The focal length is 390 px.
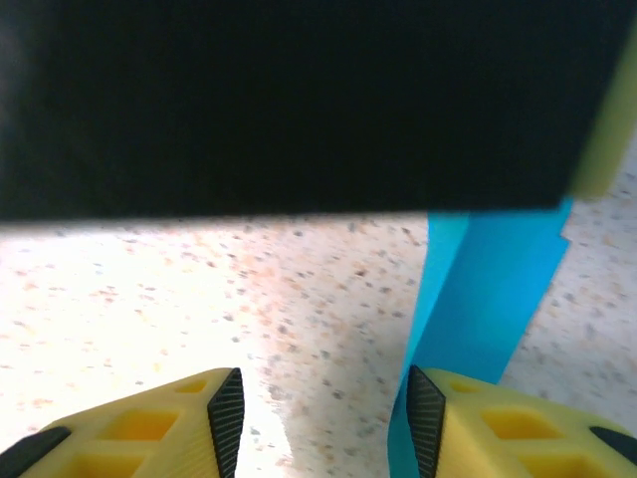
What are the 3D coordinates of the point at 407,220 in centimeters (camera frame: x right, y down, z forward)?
(2.8, -0.7, 12.5)

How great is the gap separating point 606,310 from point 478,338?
3.5 cm

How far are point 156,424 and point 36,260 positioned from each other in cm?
13.7

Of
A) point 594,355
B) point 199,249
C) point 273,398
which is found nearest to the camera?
point 594,355

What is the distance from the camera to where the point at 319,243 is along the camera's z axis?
0.433 ft

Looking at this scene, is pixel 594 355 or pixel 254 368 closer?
pixel 594 355

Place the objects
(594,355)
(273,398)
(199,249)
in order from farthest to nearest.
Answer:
(199,249)
(273,398)
(594,355)

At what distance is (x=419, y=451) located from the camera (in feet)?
0.28

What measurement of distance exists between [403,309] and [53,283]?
144mm

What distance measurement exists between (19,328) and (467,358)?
6.92 inches

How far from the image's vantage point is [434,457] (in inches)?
2.93

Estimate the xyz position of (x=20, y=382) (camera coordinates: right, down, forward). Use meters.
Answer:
(-0.121, 0.056, 0.155)

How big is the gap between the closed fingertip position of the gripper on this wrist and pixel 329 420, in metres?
0.03

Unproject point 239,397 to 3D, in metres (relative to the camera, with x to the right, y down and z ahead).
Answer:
(-0.019, 0.036, 0.091)

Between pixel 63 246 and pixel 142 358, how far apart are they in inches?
2.57

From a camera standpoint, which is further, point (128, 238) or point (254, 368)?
point (128, 238)

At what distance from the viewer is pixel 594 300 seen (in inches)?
4.15

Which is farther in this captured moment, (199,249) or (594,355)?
(199,249)

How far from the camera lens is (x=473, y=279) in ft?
0.34

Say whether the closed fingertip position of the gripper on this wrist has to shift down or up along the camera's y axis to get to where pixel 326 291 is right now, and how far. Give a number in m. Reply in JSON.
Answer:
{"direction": "up", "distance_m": 0.019}

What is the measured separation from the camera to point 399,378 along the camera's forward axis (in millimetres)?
114

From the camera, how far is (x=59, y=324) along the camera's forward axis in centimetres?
15.6

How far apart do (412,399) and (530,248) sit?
2.07 inches

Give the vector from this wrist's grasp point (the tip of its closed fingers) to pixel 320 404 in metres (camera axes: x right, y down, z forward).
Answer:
(-0.001, 0.015, 0.027)

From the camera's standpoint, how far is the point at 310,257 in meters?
0.13

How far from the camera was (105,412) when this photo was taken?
0.225 ft

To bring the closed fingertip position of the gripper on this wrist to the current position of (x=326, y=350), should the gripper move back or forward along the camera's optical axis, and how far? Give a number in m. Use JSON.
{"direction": "forward", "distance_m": 0.030}
